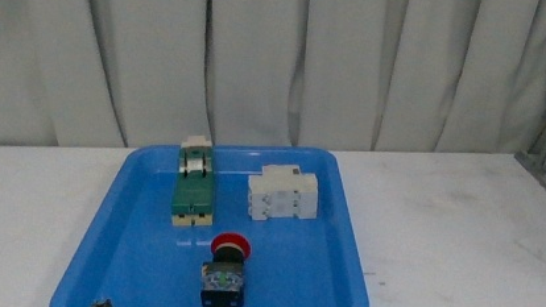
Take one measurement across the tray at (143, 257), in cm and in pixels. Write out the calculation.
Real span ≈ 26.5 cm
Edge pixels: (84, 236), (356, 245)
Span in the image = √((356 - 84)² + (245 - 236)²) = 272 px
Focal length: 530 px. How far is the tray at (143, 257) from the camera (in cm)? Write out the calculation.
Distance from the camera = focal length × real span / span in the image = 530 × 26.5 / 272 = 51.6 cm
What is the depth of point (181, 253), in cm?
54.3
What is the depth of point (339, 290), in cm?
48.5
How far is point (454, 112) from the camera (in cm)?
70.3
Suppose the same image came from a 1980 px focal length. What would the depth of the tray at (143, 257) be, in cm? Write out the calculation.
Distance from the camera = focal length × real span / span in the image = 1980 × 26.5 / 272 = 192.9 cm
